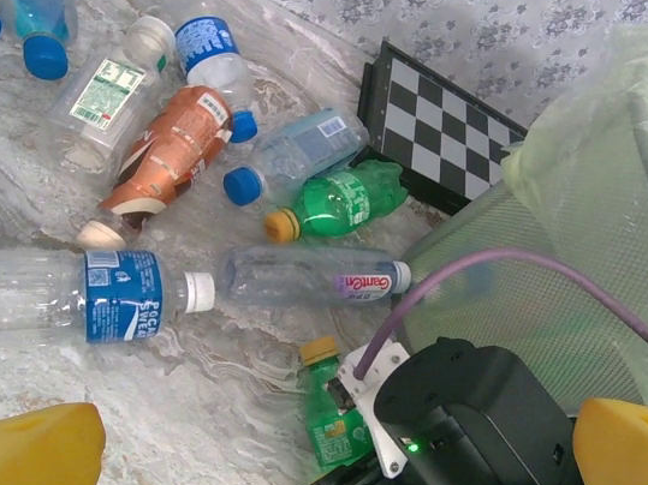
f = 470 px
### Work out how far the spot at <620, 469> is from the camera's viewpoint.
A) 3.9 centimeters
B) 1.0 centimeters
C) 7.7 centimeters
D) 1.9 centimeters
C)

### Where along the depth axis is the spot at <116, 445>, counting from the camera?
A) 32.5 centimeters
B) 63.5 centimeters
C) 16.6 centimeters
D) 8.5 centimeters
A)

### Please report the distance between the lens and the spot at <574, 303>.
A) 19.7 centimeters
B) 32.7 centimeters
B)

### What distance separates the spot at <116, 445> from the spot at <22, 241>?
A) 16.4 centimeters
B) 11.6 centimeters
A)

